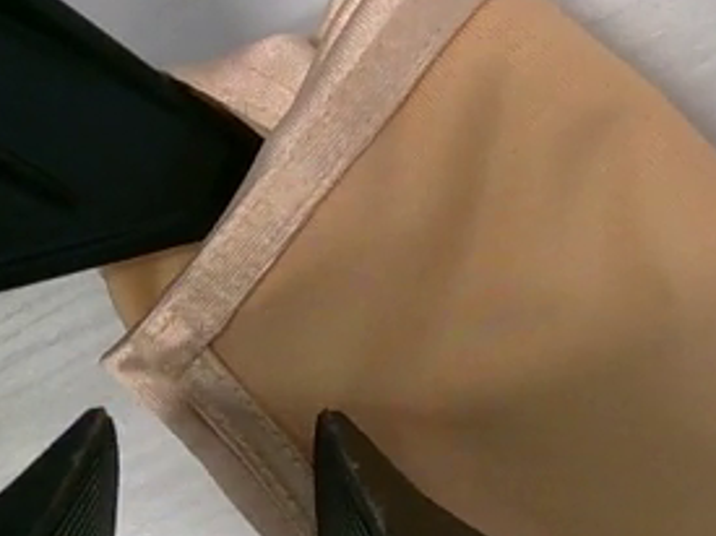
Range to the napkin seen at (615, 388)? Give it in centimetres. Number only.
14
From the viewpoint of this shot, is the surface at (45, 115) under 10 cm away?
no
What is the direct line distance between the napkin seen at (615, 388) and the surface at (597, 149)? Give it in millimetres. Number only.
31
